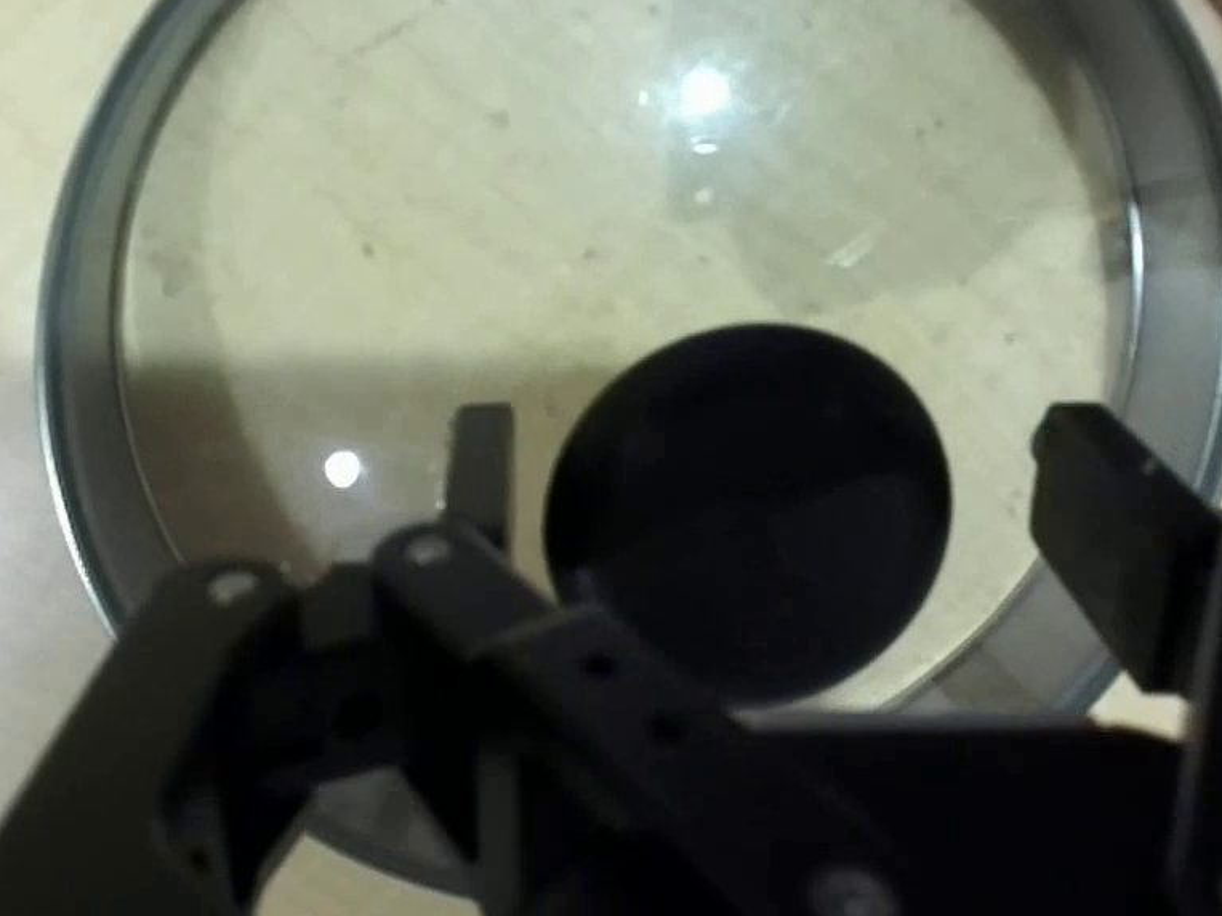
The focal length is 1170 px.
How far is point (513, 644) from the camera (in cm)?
9.6
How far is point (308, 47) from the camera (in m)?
0.214
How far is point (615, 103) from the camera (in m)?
0.223
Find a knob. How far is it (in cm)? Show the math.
Position in the image: (755, 505)
Edge pixels: (595, 402), (921, 604)
Span in the image = √((921 − 595)² + (604 − 402)²) = 384 px
Actual span ≈ 5.2 cm
Distance from the camera = focal length × actual span / span in the image = 1170 × 5.2 / 384 = 15.8 cm
